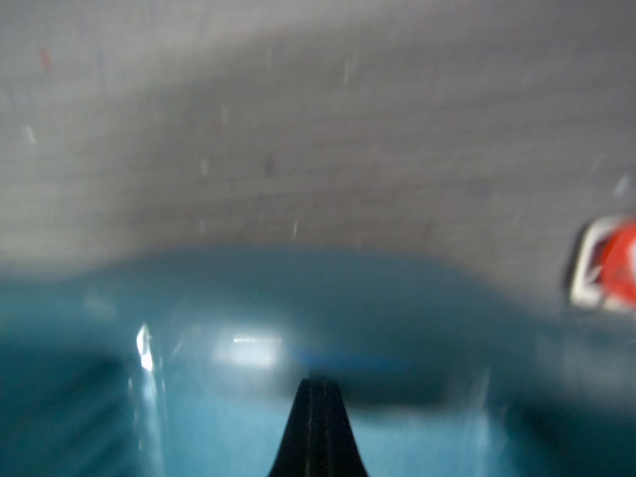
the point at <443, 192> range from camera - 3.1 inches
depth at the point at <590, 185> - 2.8 inches
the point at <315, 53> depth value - 3.1 inches
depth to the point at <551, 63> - 2.7 inches
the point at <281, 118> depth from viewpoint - 3.3 inches
